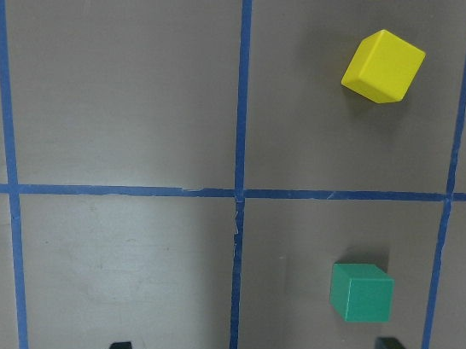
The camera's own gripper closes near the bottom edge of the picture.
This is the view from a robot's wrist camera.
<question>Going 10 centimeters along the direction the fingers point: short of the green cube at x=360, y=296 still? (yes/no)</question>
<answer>Yes.</answer>
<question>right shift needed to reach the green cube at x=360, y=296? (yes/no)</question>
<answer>Yes.</answer>
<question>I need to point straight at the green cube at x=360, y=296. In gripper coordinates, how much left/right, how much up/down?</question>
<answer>Right 13.6 centimeters / down 6.5 centimeters.</answer>
